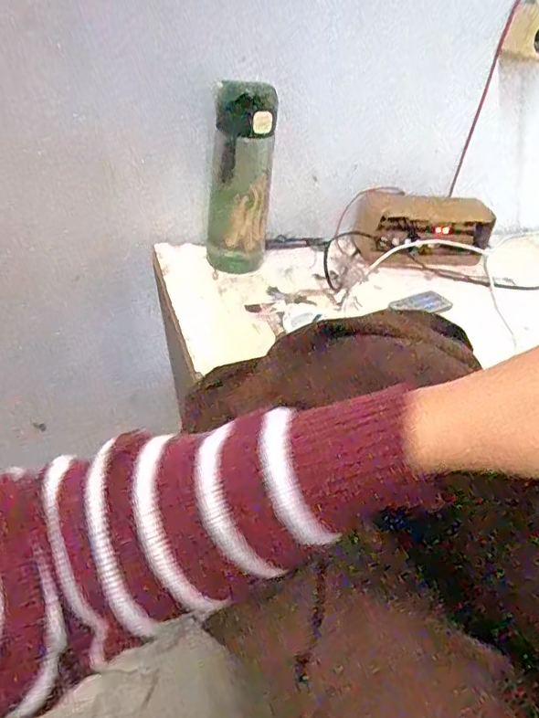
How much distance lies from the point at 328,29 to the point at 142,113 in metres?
0.249

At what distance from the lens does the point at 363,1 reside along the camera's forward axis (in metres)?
0.593

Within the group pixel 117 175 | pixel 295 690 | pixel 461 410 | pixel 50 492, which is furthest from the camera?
pixel 117 175

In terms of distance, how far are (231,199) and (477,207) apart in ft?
1.148

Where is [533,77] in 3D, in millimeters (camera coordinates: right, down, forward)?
(366, -391, 770)

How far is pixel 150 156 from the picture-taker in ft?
1.832

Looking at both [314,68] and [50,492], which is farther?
[314,68]

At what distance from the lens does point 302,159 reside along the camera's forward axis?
0.733 metres

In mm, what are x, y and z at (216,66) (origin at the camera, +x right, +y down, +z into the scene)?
(-49, -266, 505)

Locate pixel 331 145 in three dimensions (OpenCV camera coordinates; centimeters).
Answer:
(8.2, -28.3, 73.7)

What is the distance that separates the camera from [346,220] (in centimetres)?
80.7

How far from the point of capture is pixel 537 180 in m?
0.885

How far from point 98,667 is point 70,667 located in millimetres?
14

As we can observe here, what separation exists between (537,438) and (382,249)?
0.588m

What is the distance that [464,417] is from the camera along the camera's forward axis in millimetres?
219

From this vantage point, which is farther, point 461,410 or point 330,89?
point 330,89

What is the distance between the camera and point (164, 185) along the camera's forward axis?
2.085 ft

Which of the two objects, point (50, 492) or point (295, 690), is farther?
point (295, 690)

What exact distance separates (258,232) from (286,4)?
0.806 ft

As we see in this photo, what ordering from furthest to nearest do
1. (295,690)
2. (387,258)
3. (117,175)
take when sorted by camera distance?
(387,258) > (117,175) > (295,690)

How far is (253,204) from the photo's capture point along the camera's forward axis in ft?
2.132

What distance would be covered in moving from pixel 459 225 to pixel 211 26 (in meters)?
0.476

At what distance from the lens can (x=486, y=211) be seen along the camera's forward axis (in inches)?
30.69
